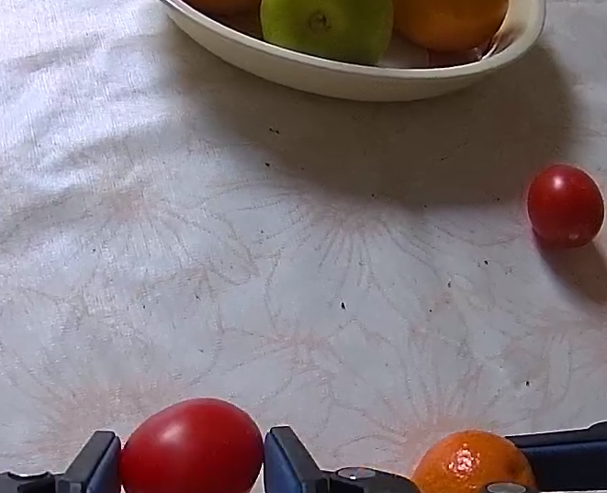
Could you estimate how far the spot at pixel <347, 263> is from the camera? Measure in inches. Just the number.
9.6
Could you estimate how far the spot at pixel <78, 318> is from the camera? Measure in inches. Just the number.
8.4
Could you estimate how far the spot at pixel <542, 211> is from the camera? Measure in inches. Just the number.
10.0
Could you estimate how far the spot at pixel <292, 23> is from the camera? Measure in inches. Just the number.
10.1
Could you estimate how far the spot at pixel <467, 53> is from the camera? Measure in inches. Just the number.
12.1
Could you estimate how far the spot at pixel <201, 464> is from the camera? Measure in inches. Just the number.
5.7
